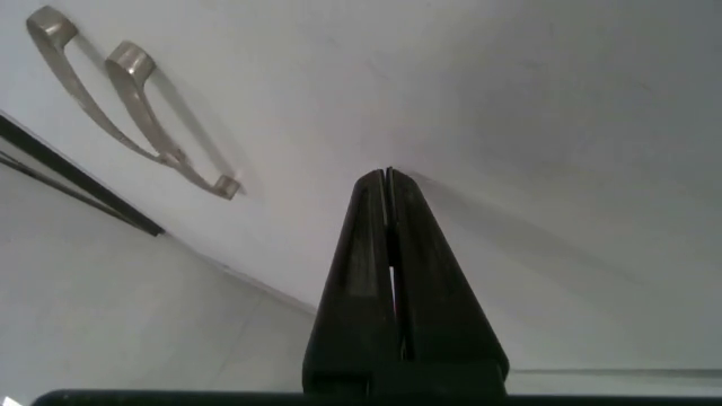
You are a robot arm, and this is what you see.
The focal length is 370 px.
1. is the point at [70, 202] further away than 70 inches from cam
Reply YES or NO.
NO
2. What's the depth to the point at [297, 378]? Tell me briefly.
In this image, the depth of the point at [297, 378] is roughly 80.0 centimeters.
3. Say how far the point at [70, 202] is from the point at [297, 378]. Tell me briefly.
The point at [70, 202] and the point at [297, 378] sit about 80.4 centimeters from each other.
